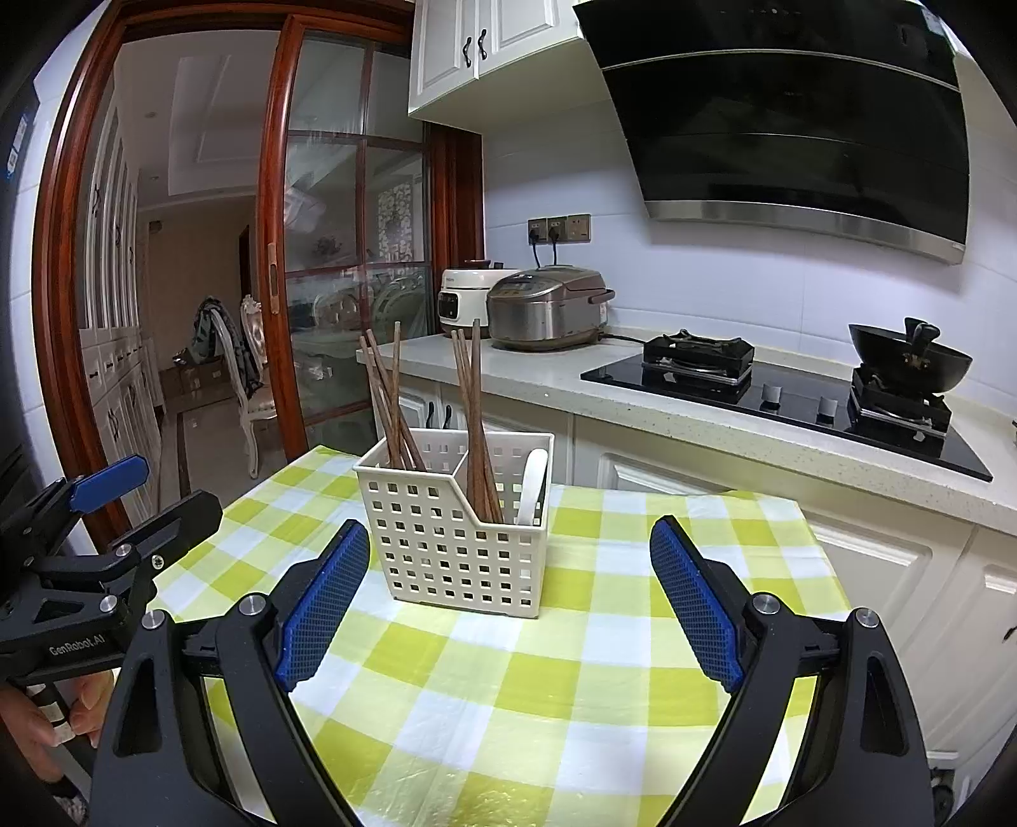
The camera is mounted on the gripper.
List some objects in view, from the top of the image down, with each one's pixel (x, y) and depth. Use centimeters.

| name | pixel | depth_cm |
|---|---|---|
| white rice cooker | [462, 299] | 117.1 |
| silver rice cooker | [555, 307] | 94.5 |
| white dining chair | [252, 324] | 262.8 |
| white dining chair | [260, 406] | 196.5 |
| brown wooden chopstick | [475, 417] | 33.9 |
| white spoon | [536, 464] | 33.1 |
| brown wooden chopstick | [482, 507] | 32.3 |
| white plastic basket | [431, 546] | 30.4 |
| yellow checkered tablecloth | [597, 708] | 22.8 |

